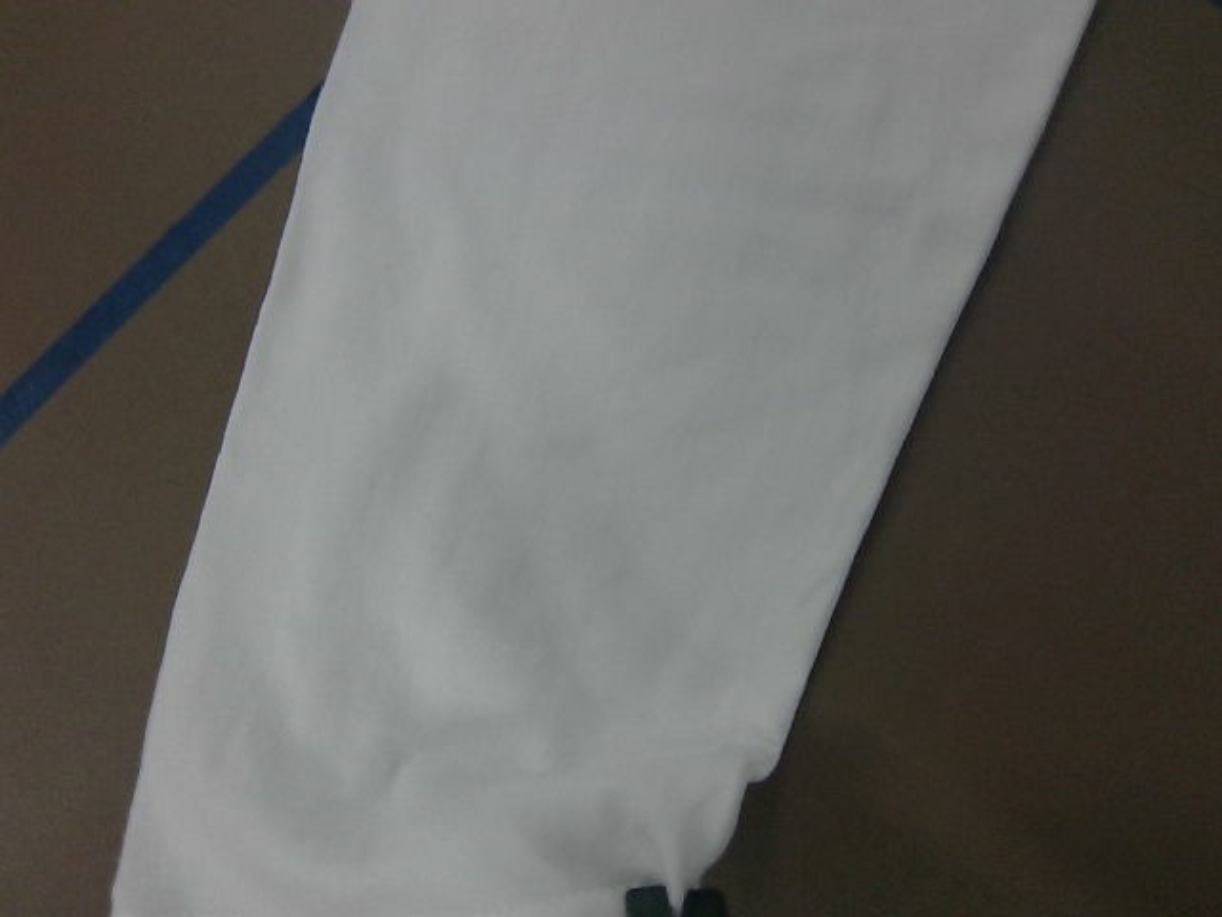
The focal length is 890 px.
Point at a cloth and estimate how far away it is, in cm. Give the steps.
Position in the image: (631, 262)
Opposite edges: (248, 357), (861, 532)
Apparent span = √((861 - 248)² + (532 - 357)²) = 637 px
True span ≈ 14.8 cm
Depth = focal length × true span / apparent span = 890 × 14.8 / 637 = 20.7 cm
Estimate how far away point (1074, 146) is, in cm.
20.8
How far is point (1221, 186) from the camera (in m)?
0.204
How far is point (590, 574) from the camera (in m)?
0.195
